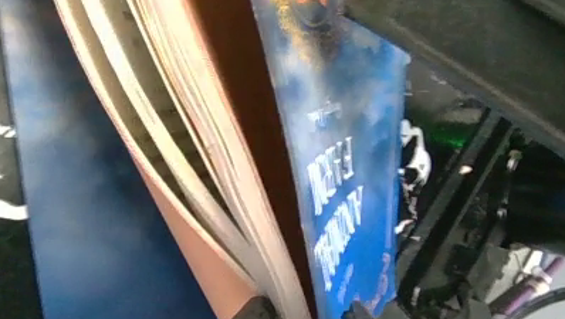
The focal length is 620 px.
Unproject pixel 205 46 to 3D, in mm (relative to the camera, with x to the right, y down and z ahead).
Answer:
(-16, -24, 137)

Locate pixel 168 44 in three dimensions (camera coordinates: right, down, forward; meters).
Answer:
(-0.023, -0.023, 0.132)

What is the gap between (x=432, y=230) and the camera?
0.957 ft

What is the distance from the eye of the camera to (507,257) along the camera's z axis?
34.7 centimetres

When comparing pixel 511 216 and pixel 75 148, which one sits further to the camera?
pixel 511 216

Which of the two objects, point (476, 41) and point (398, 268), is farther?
point (398, 268)

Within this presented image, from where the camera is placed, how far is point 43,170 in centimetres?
15.2

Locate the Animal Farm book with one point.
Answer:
[348,170]

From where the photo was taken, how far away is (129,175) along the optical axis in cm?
17.0

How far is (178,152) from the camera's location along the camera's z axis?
14.0cm

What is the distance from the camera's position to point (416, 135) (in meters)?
0.267

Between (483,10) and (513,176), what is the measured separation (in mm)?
188

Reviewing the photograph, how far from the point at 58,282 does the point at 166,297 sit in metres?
0.036

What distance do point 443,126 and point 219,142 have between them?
0.564 ft

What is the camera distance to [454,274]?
30.4 centimetres

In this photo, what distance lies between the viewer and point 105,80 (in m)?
0.143

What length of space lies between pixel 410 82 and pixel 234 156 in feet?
0.465

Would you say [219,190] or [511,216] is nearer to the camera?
[219,190]
